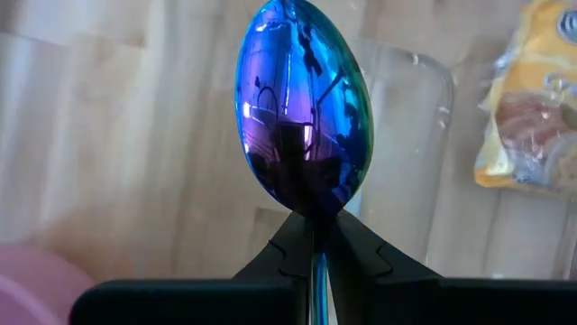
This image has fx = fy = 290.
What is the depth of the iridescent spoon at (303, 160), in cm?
8.8
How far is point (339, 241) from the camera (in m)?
0.08
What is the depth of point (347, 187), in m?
0.09
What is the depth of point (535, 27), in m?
0.16
